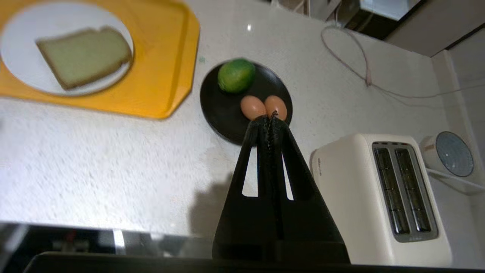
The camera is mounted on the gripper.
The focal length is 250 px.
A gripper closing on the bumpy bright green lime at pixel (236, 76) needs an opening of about 2.9 inches.
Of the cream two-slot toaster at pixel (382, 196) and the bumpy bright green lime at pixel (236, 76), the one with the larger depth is the bumpy bright green lime.
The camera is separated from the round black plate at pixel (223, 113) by 19.5 inches.
